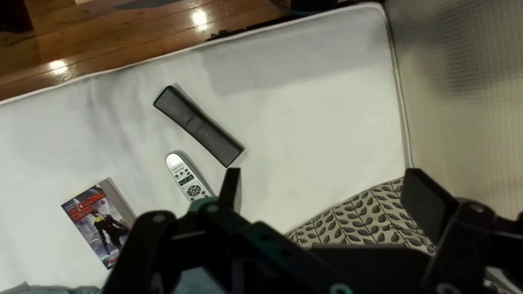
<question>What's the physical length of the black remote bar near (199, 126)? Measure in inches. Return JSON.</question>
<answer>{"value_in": 7.6}</answer>
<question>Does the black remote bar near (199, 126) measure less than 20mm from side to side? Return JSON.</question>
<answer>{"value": false}</answer>
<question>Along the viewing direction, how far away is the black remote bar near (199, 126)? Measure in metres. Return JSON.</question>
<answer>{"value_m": 0.585}</answer>
